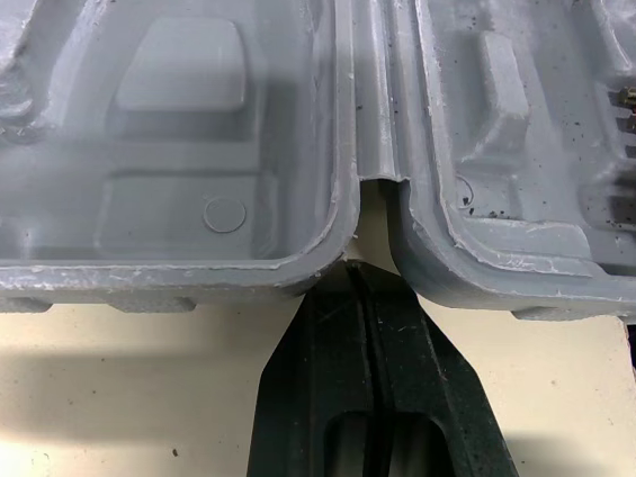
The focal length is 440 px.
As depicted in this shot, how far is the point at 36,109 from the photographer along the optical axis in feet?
0.316

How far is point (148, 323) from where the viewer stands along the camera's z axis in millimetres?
96

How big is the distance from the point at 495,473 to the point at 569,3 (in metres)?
0.137

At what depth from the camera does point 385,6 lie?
0.095 metres

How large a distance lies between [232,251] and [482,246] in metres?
0.049

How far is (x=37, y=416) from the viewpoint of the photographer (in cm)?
8.8

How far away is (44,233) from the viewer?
3.53 inches

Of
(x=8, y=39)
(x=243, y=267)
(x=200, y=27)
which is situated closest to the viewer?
(x=243, y=267)

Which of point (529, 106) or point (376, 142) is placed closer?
point (376, 142)

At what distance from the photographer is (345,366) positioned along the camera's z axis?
0.205 ft

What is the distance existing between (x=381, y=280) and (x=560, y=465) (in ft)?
0.197

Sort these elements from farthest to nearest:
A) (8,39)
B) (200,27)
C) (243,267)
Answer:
(200,27) > (8,39) > (243,267)

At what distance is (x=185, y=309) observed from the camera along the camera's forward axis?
0.091 meters

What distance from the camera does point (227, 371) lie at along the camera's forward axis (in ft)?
0.307

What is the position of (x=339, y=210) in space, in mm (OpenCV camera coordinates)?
(3, -4, 70)

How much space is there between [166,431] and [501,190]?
93mm

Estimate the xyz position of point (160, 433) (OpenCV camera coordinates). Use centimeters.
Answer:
(-3.2, 4.0, 9.0)

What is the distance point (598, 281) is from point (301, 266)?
2.07 inches

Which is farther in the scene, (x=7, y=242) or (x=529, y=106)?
(x=529, y=106)

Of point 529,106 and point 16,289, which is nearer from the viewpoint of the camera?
point 16,289

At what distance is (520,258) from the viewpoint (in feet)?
0.244

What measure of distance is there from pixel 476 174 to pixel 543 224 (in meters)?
0.027

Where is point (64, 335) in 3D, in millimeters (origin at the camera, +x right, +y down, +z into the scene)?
(-55, 21, 93)
